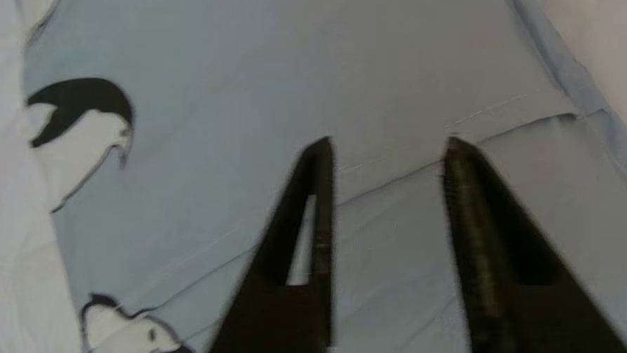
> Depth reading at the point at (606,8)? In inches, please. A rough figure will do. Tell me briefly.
The range from the camera to the point at (606,8) is 9 inches.
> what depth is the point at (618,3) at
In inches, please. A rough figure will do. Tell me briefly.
Relative to the camera, the point at (618,3) sits at a depth of 9 inches.
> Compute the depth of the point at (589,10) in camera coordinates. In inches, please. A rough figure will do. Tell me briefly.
The z-distance from the camera to the point at (589,10) is 10 inches.
